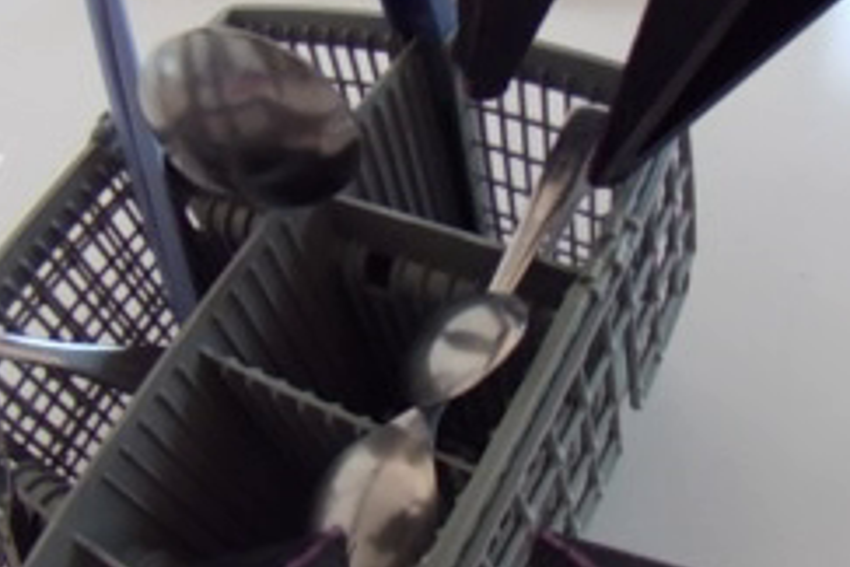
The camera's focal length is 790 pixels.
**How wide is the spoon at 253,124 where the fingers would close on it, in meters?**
0.030 meters

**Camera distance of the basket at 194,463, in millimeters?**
178 millimeters

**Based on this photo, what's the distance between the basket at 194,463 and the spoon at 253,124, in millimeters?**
83 millimeters

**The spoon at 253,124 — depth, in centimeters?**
13.7 centimeters

